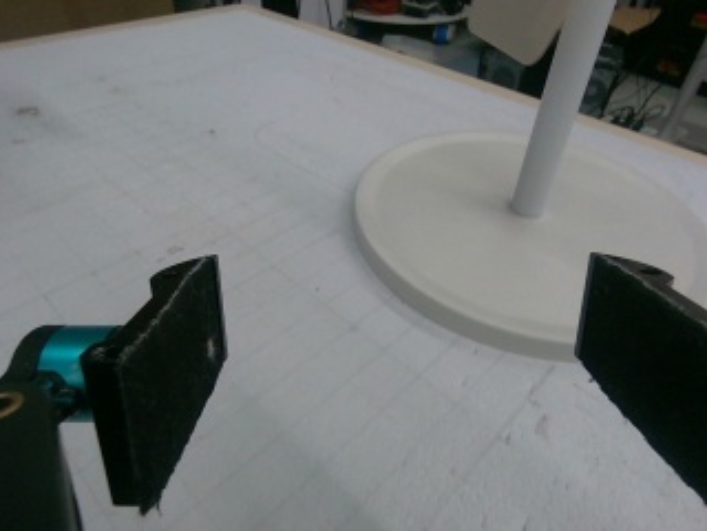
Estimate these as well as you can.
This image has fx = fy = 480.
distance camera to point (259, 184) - 31.4 cm
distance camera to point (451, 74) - 49.2 cm
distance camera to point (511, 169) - 32.0 cm
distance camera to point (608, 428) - 19.1 cm
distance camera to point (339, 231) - 27.9 cm
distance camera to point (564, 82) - 23.1 cm
